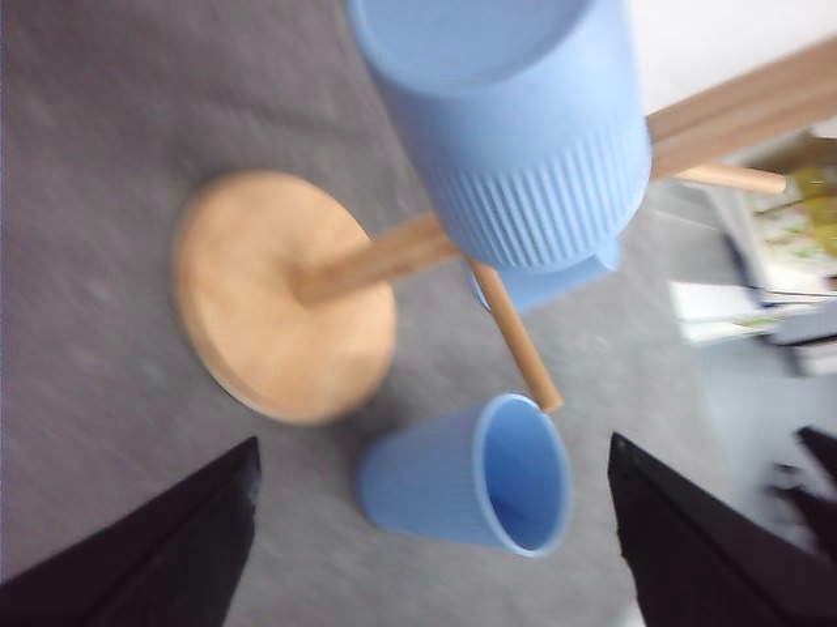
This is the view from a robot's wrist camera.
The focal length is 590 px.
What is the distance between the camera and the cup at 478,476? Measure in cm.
It's about 29.1 cm away.
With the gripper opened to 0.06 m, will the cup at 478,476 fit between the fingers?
no
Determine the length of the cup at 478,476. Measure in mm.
That's around 127 mm.
